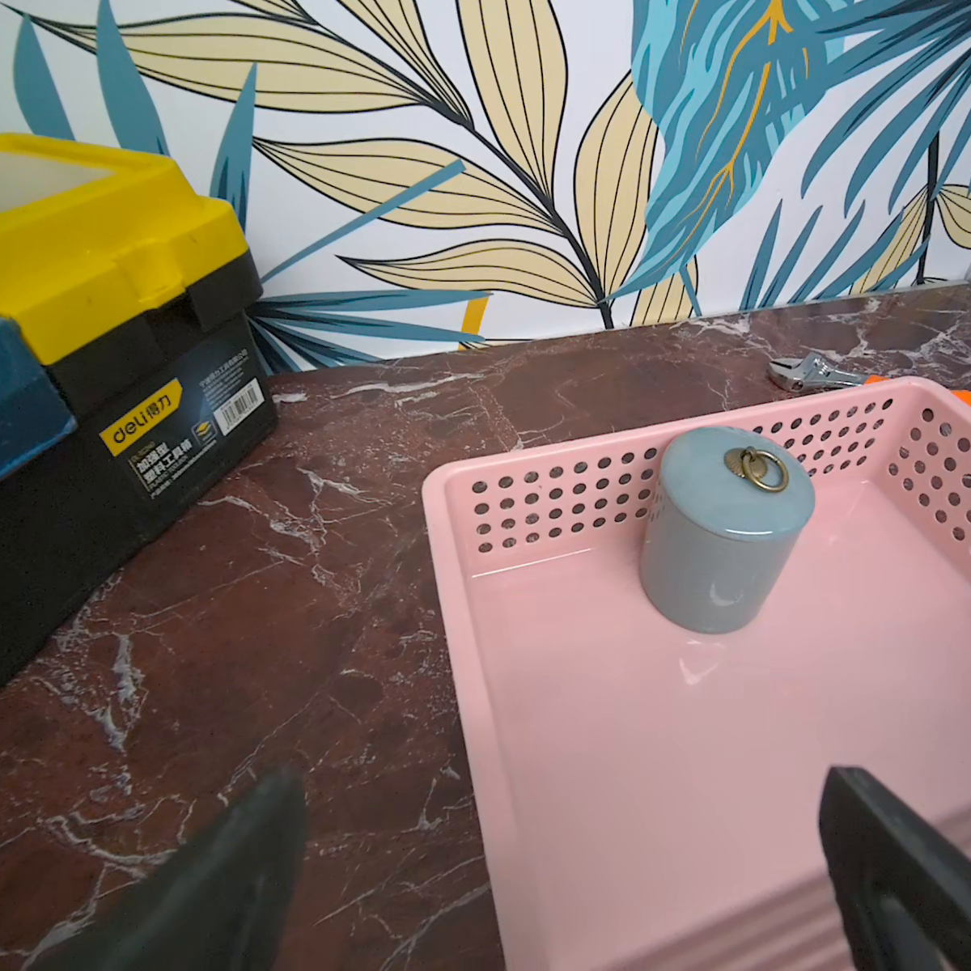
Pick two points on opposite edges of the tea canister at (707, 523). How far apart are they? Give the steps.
Physical span ≈ 7.3 cm
Edge pixels: (655, 495), (784, 565)
Span in pixels = √((784 - 655)² + (565 - 495)²) = 147 px
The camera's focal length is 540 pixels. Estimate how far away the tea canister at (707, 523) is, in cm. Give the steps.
Depth = focal length × physical span / span in pixels = 540 × 7.3 / 147 = 26.8 cm
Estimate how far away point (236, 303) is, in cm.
34.7
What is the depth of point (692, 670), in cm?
30.2
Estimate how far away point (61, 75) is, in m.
0.353
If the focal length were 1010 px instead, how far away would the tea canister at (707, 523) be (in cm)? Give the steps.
Depth = focal length × physical span / span in pixels = 1010 × 7.3 / 147 = 50.2 cm
